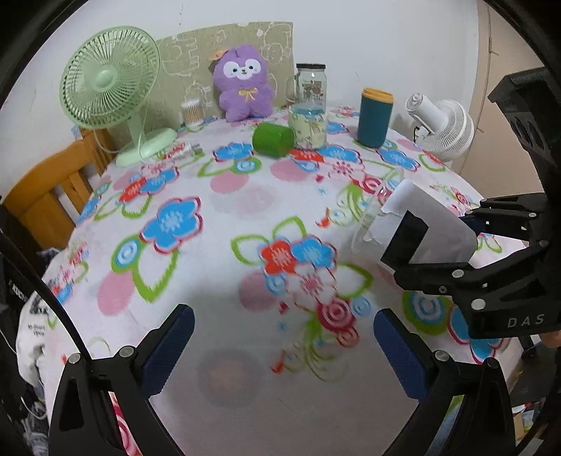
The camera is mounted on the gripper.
the teal tumbler @ <374, 118> depth value - 0.298 m
closest between the purple plush @ <244, 84> and the point at <173, 162> - the point at <173, 162>
the white fan @ <442, 126> range from camera - 0.527 m
farther from camera (the patterned cup @ <309, 126> vs the point at <118, 287>) - the patterned cup @ <309, 126>
far object the point at <340, 352> vs the point at <290, 222> - the point at <290, 222>
camera range to the point at <257, 396> - 0.118 m
